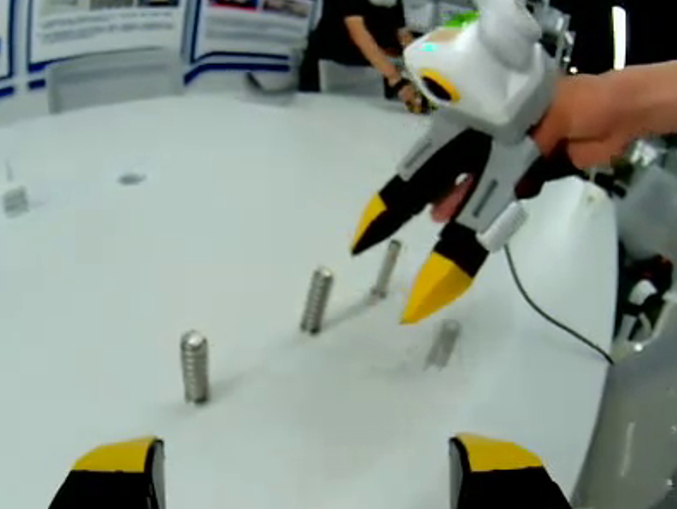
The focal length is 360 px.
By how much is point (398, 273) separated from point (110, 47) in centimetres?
208.3

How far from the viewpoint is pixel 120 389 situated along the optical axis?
0.635 feet

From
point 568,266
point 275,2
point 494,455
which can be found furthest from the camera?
point 275,2

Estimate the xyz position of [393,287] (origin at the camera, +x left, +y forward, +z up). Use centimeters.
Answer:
(-5.5, 35.8, -3.2)

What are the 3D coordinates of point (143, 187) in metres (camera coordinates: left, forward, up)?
(0.254, 0.423, 0.091)

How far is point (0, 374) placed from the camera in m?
0.162

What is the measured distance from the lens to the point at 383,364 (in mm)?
270

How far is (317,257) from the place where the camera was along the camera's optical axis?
0.372 meters

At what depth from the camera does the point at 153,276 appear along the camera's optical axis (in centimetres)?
29.0

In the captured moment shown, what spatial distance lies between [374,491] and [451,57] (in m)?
0.244

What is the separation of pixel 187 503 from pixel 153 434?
0.048 m

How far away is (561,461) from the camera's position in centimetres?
21.2

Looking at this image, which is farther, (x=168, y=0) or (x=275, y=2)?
(x=275, y=2)

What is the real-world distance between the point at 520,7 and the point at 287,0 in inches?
103.65

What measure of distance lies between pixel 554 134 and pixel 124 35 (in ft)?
7.184

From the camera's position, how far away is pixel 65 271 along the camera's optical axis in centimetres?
26.5

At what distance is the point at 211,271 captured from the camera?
12.43 inches

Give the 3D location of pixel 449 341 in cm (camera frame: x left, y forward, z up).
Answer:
(-9.6, 29.3, -7.3)

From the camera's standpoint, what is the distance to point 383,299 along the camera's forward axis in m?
0.338

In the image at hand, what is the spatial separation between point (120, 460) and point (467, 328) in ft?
1.032

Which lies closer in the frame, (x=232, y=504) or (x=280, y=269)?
(x=232, y=504)

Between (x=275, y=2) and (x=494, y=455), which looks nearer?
(x=494, y=455)

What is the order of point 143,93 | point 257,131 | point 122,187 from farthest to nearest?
point 143,93 → point 257,131 → point 122,187
